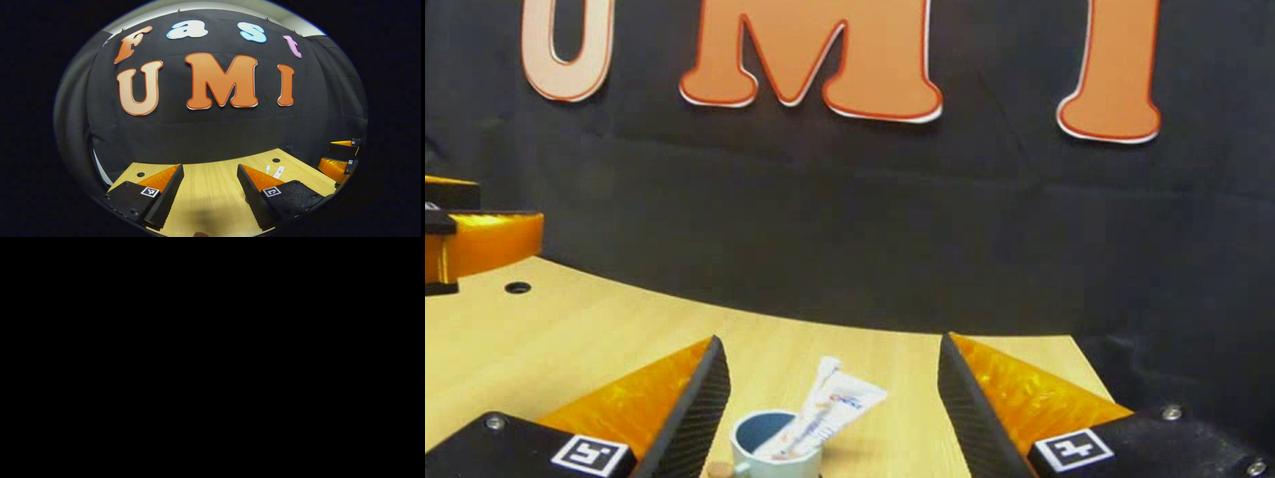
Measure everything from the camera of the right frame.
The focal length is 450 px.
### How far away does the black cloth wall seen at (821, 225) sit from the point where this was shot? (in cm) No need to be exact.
Roughly 57 cm.

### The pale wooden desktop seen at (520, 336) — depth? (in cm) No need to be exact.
Roughly 47 cm.

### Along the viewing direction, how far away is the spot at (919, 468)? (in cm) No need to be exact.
Roughly 39 cm.

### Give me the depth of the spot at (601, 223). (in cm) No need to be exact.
Roughly 62 cm.

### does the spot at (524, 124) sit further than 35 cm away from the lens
Yes.

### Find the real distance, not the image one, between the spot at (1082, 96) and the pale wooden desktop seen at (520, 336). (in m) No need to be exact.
Roughly 0.81 m.

